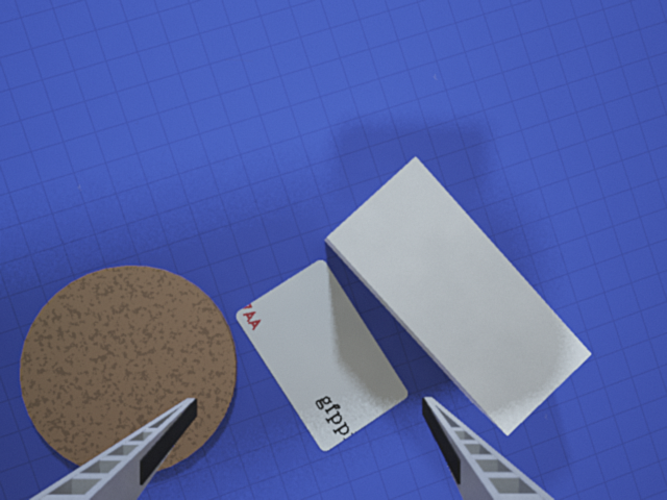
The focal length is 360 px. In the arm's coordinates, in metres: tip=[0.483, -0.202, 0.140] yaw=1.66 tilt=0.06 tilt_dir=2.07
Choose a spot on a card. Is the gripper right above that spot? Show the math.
Card: at (322, 354)
Spot straight below the gripper: (310, 370)
Gap right in the image ≈ 0.006 m
Gap up in the image ≈ 0.009 m
Image right, in the arm's axes = (cos(yaw), sin(yaw)) = (cos(1.66), sin(1.66)) = (-0.089, 0.996)
Image up, in the arm's axes = (-sin(yaw), cos(yaw)) = (-0.996, -0.089)
Move = gap right · image right + gap up · image up = 0.006 · (-0.089, 0.996) + 0.009 · (-0.996, -0.089) = (-0.009, 0.005) m
Goal = tip + move = (0.483, -0.202) + (-0.009, 0.005) = (0.474, -0.197) m
Length of the move = √((-0.009)² + 0.005²) = 0.010 m
Lined up (within 0.02 m)? 0.010 < 0.02, so yes
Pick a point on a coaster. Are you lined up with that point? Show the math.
Coaster: at (126, 361)
Spot straight below the gripper: (310, 370)
Gap right in the image ≈ -0.092 m
Gap up in the image ≈ 0.007 m
Image right, in the arm's axes = (cos(yaw), sin(yaw)) = (cos(1.66), sin(1.66)) = (-0.089, 0.996)
Image up, in the arm's axes = (-sin(yaw), cos(yaw)) = (-0.996, -0.089)
Move = gap right · image right + gap up · image up = -0.092 · (-0.089, 0.996) + 0.007 · (-0.996, -0.089) = (0.001, -0.092) m
Goal = tip + move = (0.483, -0.202) + (0.001, -0.092) = (0.484, -0.294) m
Length of the move = √(0.001² + (-0.092)²) = 0.092 m
Lined up (within 0.02 m)? 0.092 ≥ 0.02, so no
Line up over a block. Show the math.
Block: at (458, 296)
Spot straight below the gripper: (310, 370)
Gap right in the image ≈ 0.063 m
Gap up in the image ≈ 0.043 m
Image right, in the arm's axes = (cos(yaw), sin(yaw)) = (cos(1.66), sin(1.66)) = (-0.089, 0.996)
Image up, in the arm's axes = (-sin(yaw), cos(yaw)) = (-0.996, -0.089)
Move = gap right · image right + gap up · image up = 0.063 · (-0.089, 0.996) + 0.043 · (-0.996, -0.089) = (-0.048, 0.059) m
Goal = tip + move = (0.483, -0.202) + (-0.048, 0.059) = (0.435, -0.143) m
Length of the move = √((-0.048)² + 0.059²) = 0.076 m
Lined up to begin with (within 0.02 m)? 0.076 ≥ 0.02, so no
